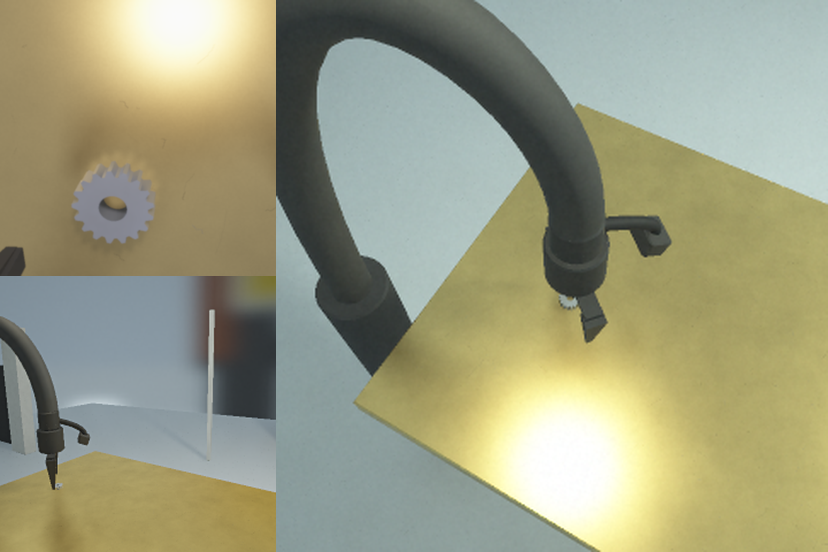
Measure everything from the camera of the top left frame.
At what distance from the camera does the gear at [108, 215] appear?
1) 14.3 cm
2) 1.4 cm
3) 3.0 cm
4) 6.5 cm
1)
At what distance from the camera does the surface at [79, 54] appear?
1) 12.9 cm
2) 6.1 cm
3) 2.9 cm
1)
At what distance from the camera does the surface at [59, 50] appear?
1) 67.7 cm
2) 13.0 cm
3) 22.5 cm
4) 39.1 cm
2)
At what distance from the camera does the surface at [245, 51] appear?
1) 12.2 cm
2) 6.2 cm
1)
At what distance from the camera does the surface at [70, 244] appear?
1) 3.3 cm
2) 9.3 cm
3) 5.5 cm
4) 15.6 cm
4)
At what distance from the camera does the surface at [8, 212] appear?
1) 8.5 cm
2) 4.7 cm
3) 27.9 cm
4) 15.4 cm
4)
